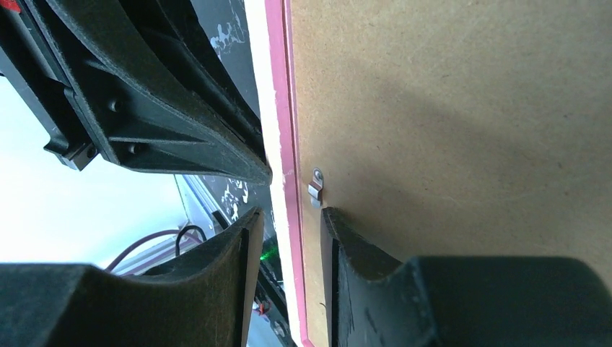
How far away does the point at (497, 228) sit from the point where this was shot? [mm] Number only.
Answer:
85
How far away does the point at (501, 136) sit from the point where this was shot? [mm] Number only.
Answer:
74
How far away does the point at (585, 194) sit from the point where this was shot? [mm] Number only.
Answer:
65
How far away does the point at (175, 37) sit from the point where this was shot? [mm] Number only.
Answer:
133
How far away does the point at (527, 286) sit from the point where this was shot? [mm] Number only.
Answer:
32
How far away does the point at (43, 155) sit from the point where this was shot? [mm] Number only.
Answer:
455
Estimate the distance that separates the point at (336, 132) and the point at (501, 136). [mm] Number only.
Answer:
60
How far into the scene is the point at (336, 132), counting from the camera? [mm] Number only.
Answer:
123
